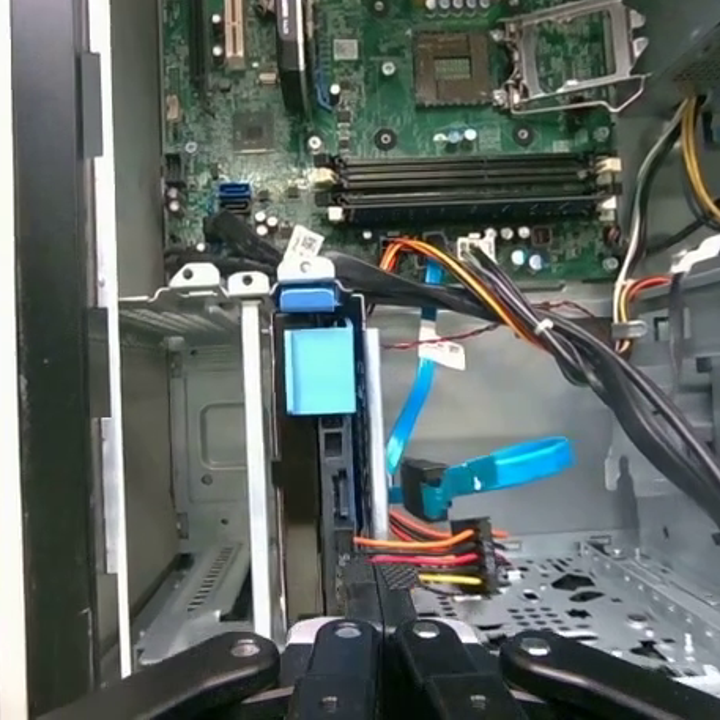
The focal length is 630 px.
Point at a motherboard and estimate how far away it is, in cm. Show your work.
Position in the image: (333, 96)
Edge pixels: (164, 122), (610, 122)
Apparent size = 610 - 164 = 446 px
Actual size ≈ 24.1 cm
Distance = focal length * actual size / apparent size = 630 * 24.1 / 446 = 34.0 cm
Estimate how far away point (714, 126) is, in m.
0.351
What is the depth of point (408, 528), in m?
0.209
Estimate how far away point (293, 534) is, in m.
0.194
